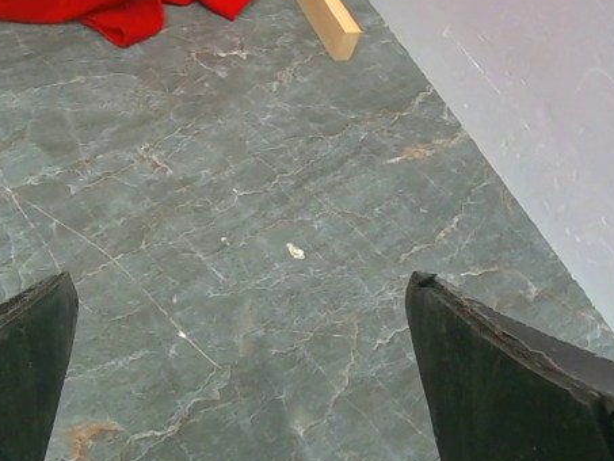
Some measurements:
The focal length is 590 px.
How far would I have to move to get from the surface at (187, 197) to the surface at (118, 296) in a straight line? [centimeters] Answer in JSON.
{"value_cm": 6.5}

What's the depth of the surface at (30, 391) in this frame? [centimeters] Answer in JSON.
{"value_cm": 11.2}

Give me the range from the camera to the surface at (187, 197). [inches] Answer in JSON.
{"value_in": 11.1}

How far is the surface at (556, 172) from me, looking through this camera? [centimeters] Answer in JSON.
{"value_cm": 36.3}

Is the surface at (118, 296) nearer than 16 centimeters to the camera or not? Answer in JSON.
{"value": false}

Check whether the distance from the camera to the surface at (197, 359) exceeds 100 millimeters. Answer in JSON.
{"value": true}

